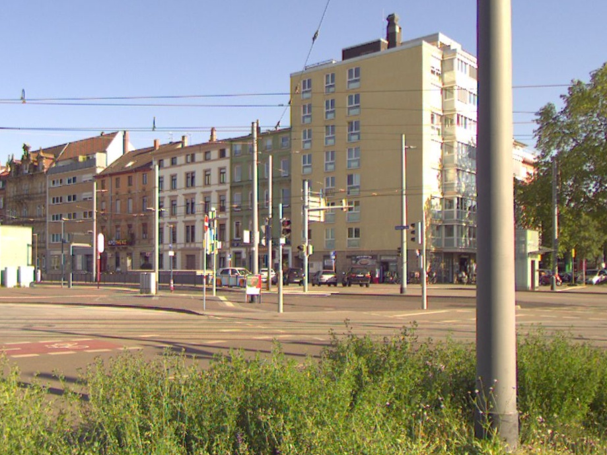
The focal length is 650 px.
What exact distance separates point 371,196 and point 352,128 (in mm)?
10276

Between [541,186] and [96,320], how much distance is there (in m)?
58.4

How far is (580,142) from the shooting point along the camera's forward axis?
66.4 meters

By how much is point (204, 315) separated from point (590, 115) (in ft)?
190

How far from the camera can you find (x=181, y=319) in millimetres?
17155

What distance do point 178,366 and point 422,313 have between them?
12.6 metres

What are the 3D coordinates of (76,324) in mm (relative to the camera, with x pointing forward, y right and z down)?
(15324, -5592, 2293)

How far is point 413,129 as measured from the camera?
67.1m

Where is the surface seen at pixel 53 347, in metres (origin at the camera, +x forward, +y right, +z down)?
(10.88, -4.39, 2.03)

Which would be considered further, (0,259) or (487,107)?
(0,259)

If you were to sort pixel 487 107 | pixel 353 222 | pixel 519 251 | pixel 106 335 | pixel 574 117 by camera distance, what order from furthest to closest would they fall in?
pixel 353 222 → pixel 574 117 → pixel 519 251 → pixel 106 335 → pixel 487 107

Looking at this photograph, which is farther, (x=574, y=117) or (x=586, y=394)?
(x=574, y=117)

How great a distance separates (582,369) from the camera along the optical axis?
21.6 feet

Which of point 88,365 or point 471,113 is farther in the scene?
point 88,365

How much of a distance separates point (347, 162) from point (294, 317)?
53911 mm

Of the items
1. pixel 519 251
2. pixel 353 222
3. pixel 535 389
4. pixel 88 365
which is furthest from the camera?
pixel 353 222

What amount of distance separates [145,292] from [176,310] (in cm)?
1025

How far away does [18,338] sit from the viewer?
12.0m

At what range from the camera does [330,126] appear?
2852 inches

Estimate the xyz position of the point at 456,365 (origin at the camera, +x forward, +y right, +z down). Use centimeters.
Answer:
(719, 157, 140)

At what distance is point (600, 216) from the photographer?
6499 cm

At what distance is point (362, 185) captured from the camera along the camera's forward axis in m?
70.0

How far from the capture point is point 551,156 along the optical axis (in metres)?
69.6
